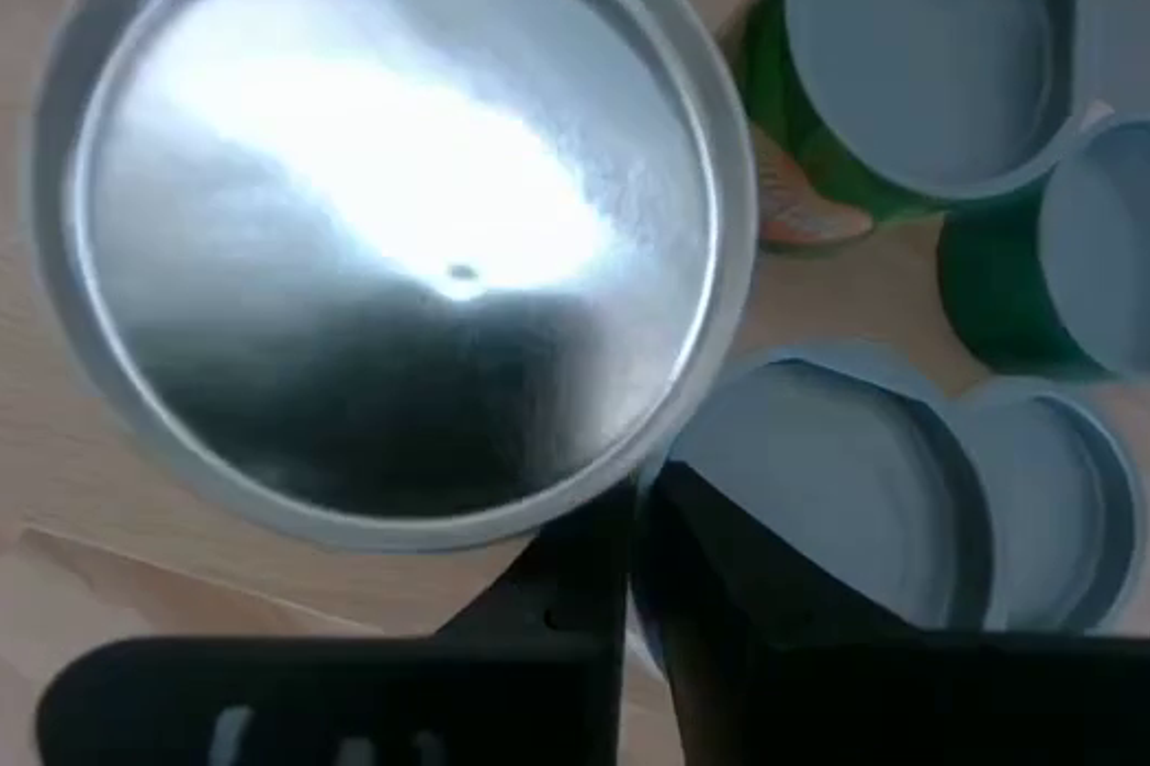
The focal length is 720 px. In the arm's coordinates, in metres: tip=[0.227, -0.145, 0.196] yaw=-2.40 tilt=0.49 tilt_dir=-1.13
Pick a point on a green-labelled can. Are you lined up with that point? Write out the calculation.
Green-labelled can: at (1096, 273)
Spot straight below the gripper: (565, 480)
Offset right in the image ≈ 0.122 m
Offset up in the image ≈ 0.049 m
Image right, in the arm's axes = (cos(yaw), sin(yaw)) = (cos(-2.40), sin(-2.40)) = (-0.737, -0.675)
Image up, in the arm's axes = (-sin(yaw), cos(yaw)) = (0.675, -0.737)
Move = offset right × image right + offset up × image up = 0.122 × (-0.737, -0.675) + 0.049 × (0.675, -0.737) = (-0.057, -0.118) m
New position = tip + move = (0.227, -0.145) + (-0.057, -0.118) = (0.170, -0.263) m
Length of the move = √((-0.057)² + (-0.118)²) = 0.131 m
Lined up (within 0.02 m)? 0.131 ≥ 0.02, so no
